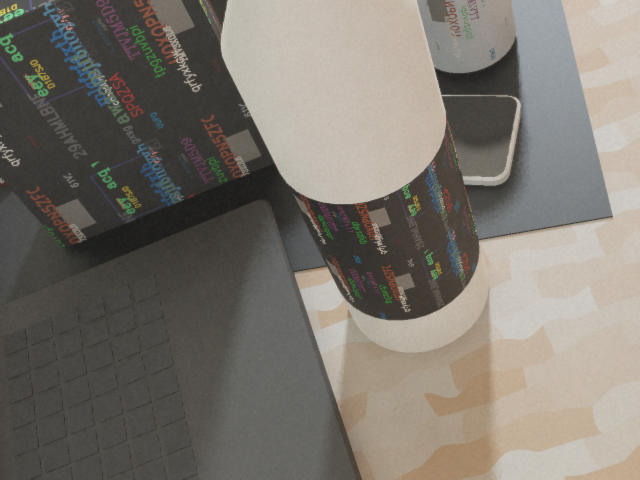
Camera-to-surface at 235,472 range? Answer in centimeters. Roughly is fine. Tell me briefly.
57 cm from the camera.

camera to the surface at 491,30 longer than camera to the surface at 370,129? True or false?
True.

What's the distance from my viewpoint to the surface at 324,177? Answer in centimeters. Roughly is fine. Tell me briefly.
Close to 46 cm.

